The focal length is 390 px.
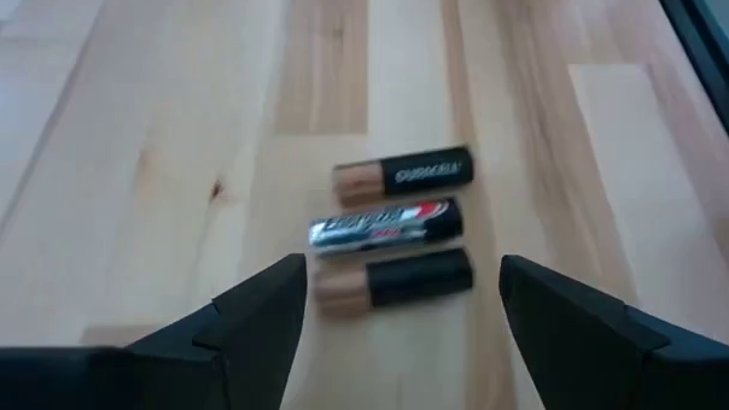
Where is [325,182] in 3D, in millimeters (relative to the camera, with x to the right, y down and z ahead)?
(-15, -8, 146)

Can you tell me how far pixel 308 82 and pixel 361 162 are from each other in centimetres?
5.2

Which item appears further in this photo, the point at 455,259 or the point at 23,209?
the point at 23,209

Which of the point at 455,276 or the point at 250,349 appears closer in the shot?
the point at 250,349

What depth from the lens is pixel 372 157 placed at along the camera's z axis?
0.495ft

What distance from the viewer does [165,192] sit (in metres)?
0.145

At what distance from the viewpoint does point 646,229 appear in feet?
0.443

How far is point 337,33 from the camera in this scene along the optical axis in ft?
0.604

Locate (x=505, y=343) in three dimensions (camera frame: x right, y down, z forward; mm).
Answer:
(43, 42, 119)

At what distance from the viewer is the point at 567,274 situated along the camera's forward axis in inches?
5.04

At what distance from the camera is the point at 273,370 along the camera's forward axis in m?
0.082

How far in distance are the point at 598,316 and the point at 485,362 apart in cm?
5.6

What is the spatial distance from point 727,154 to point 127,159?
9.18 inches

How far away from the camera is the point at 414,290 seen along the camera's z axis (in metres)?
0.120

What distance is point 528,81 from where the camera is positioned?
0.551 feet

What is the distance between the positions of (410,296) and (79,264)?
0.368 feet

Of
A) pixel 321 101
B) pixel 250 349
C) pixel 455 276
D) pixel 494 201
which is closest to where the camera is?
pixel 250 349

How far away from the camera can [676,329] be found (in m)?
0.063

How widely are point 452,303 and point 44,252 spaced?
0.140 metres

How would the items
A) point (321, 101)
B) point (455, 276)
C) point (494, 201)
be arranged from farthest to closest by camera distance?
point (321, 101) → point (494, 201) → point (455, 276)

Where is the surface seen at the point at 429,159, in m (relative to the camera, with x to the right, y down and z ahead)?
(0.023, -0.016, 0.139)

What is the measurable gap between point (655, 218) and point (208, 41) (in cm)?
20.0

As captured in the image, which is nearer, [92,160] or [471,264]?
[471,264]
